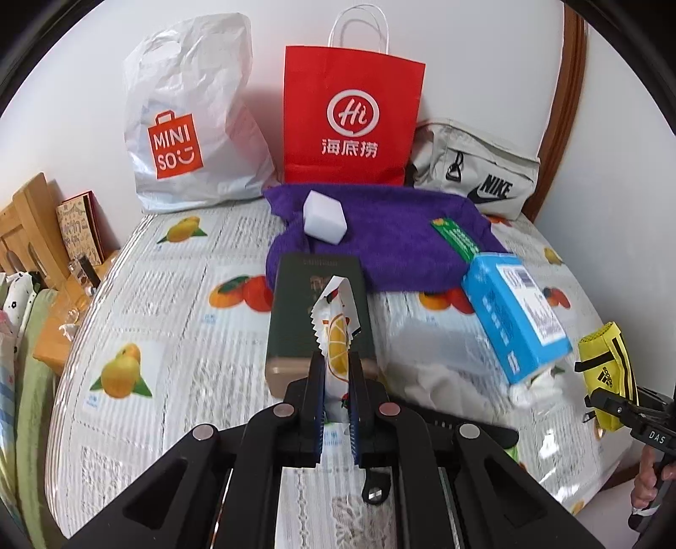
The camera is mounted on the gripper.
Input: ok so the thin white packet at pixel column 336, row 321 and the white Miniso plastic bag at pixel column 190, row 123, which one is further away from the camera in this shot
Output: I think the white Miniso plastic bag.
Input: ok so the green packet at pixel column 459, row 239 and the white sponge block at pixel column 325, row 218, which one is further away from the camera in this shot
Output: I think the green packet.
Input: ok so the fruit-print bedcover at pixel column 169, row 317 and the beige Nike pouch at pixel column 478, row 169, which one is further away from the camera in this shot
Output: I think the beige Nike pouch.
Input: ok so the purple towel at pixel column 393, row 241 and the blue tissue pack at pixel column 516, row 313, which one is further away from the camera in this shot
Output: I think the purple towel.
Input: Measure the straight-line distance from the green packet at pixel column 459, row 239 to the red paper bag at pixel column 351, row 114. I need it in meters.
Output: It comes to 0.270 meters.
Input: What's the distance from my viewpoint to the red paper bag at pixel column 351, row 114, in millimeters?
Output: 350 millimeters, roughly.
